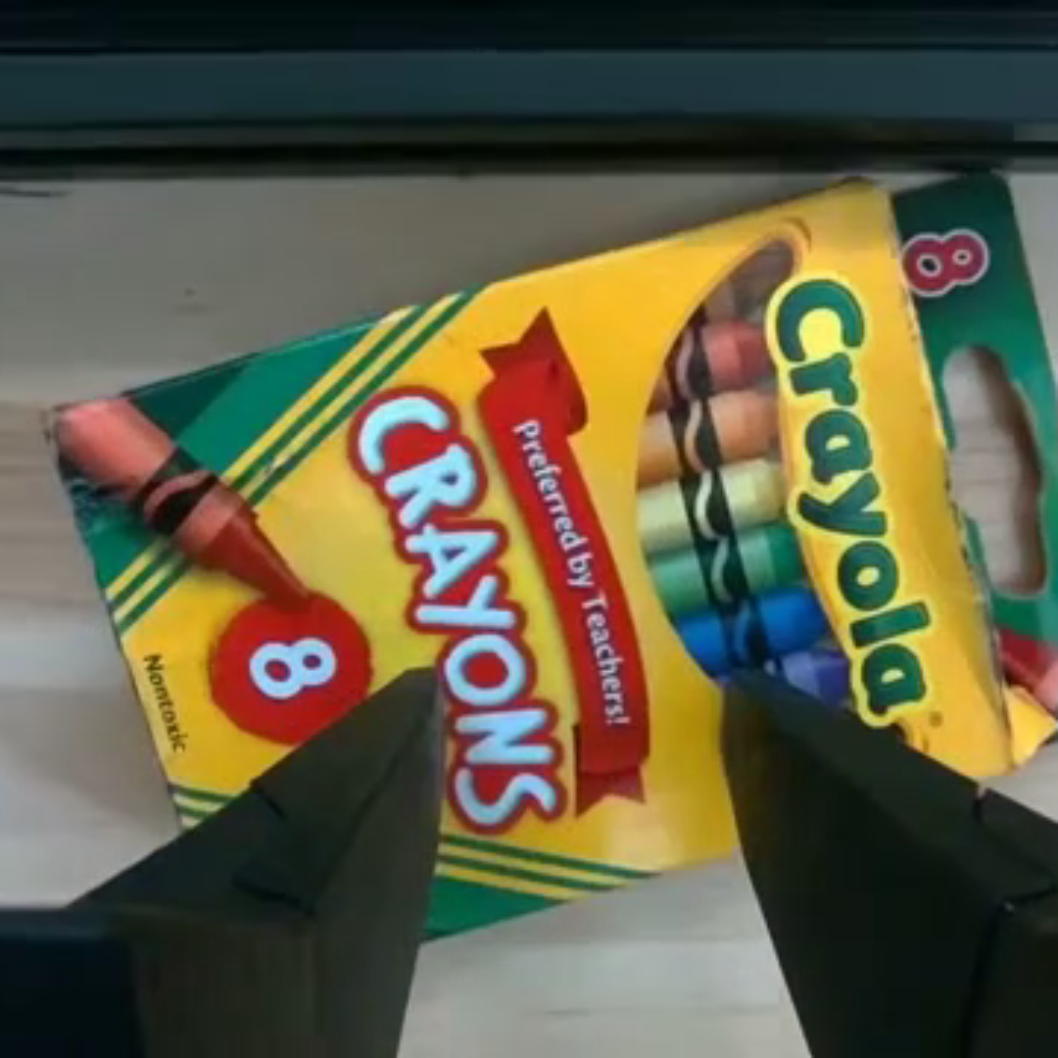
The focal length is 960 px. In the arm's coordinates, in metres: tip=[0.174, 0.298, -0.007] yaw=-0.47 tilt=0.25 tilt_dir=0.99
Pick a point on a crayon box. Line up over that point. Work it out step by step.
Crayon box: at (571, 486)
Going straight down, the gripper lands at: (593, 703)
Offset right in the picture ≈ -0.004 m
Offset up in the picture ≈ 0.025 m
Picture right, in the arm's axes = (cos(yaw), sin(yaw)) = (cos(-0.47), sin(-0.47)) = (0.892, -0.453)
Picture up, in the arm's axes = (-sin(yaw), cos(yaw)) = (0.453, 0.892)
Move = offset right · picture right + offset up · picture up = -0.004 · (0.892, -0.453) + 0.025 · (0.453, 0.892) = (0.008, 0.024) m
New position = tip + move = (0.174, 0.298) + (0.008, 0.024) = (0.182, 0.322) m
Distance to move = √(0.008² + 0.024²) = 0.025 m
Already lined up (within 0.02 m)? 0.025 ≥ 0.02, so no
